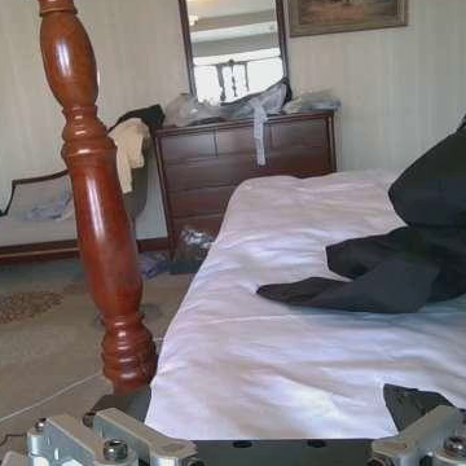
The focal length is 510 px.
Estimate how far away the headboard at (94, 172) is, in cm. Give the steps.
Actual size ≈ 7.4 cm
Endpoints: (70, 177), (115, 168)
Apparent size = √((115 − 70)² + (177 − 168)²) = 46 px
Depth = focal length × actual size ÷ apparent size = 510 × 7.4 ÷ 46 = 82.0 cm
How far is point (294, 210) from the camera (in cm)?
123.6
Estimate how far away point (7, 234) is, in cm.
327.9
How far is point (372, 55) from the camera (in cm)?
358.3
